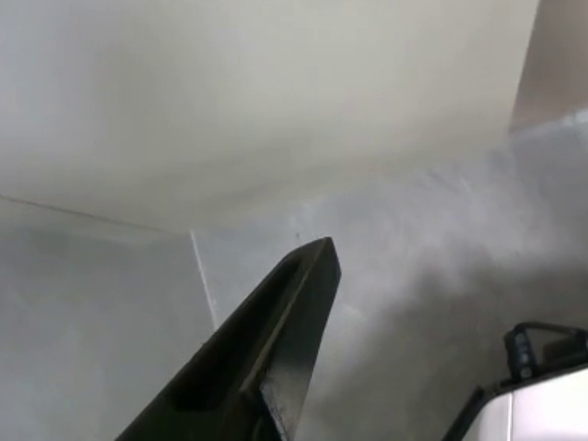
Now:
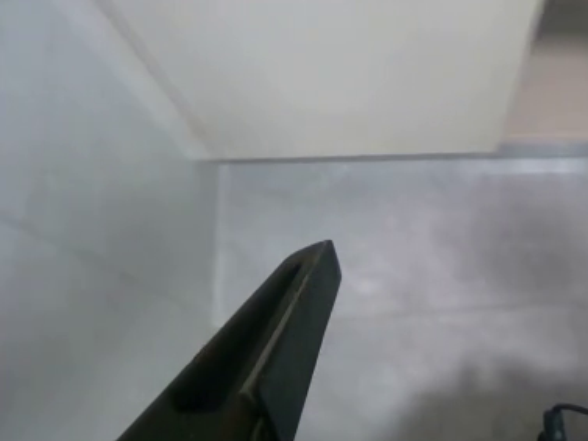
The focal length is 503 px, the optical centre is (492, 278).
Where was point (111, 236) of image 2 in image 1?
[64, 437]
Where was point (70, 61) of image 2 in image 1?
out of view
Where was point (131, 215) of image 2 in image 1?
[82, 392]
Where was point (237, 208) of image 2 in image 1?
[216, 278]
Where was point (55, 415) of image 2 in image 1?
out of view
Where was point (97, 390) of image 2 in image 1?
out of view
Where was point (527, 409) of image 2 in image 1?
out of view
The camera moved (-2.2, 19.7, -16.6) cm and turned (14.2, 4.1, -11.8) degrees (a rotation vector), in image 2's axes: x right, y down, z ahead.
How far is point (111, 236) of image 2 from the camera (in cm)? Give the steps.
In image 1: (64, 437)
Lens distortion: too large to triangulate
Estimated depth: about 52.3 cm
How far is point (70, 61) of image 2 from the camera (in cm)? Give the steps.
In image 1: out of view, so can't triangulate
Estimated depth: about 45.9 cm
